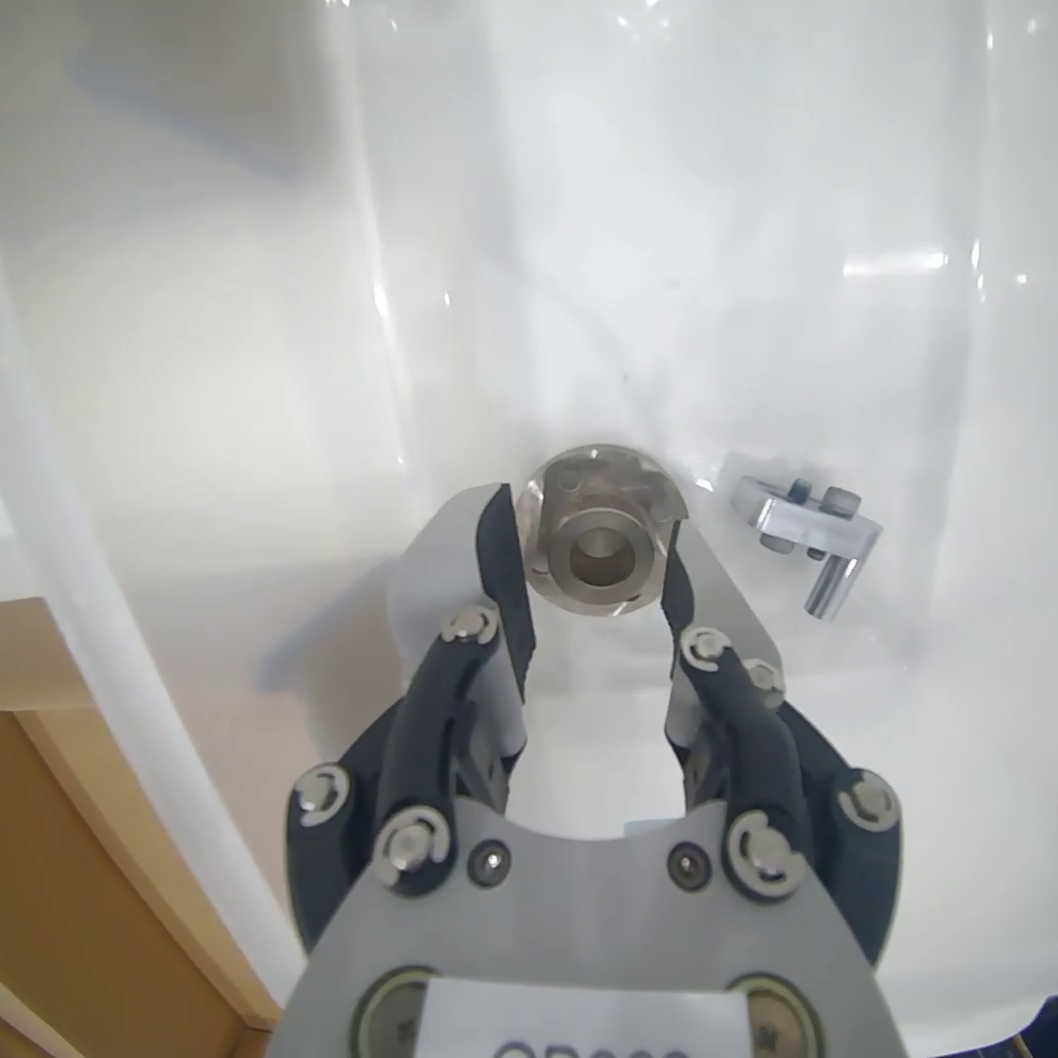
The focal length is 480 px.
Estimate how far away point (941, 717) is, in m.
0.174
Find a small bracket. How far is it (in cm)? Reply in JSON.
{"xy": [813, 531], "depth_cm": 12.6}
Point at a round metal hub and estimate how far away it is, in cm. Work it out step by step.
Pixel: (601, 481)
Edge pixels: (566, 609), (624, 446)
Apparent span = sqrt((624 - 566)**2 + (609 - 446)**2) = 173 px
Real span ~ 4.9 cm
Distance from the camera = focal length * real span / apparent span = 480 * 4.9 / 173 = 13.6 cm
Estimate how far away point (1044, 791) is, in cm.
18.7
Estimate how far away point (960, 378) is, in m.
0.135
